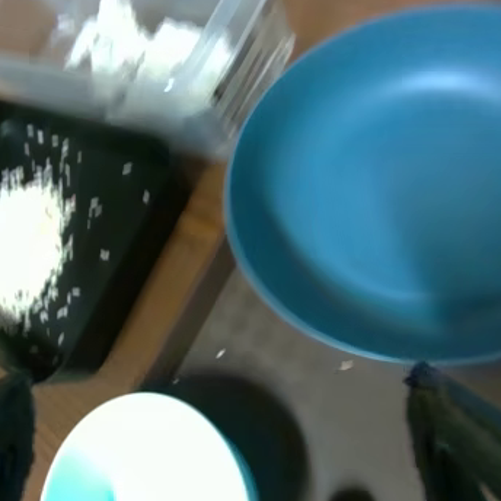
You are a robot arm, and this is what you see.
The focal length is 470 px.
> The black tray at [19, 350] sideways from the fingers: how far?
1: right 145 millimeters 2: left 145 millimeters
2
> How far forward of the tool tip is the black tray, along the tool axis?
1: 114 millimeters 2: 214 millimeters
2
